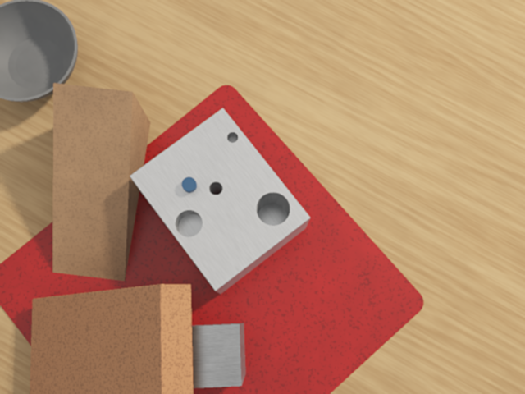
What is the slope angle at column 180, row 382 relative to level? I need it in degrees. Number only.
48

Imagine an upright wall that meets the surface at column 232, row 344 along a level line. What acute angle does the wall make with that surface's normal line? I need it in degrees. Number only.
0

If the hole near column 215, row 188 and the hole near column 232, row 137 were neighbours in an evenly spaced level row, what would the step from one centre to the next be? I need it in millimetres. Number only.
56

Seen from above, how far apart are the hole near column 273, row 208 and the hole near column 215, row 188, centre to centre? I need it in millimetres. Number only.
61

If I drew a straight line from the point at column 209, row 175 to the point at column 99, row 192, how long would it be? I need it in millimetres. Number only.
123

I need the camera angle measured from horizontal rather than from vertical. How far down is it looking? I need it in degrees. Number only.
79

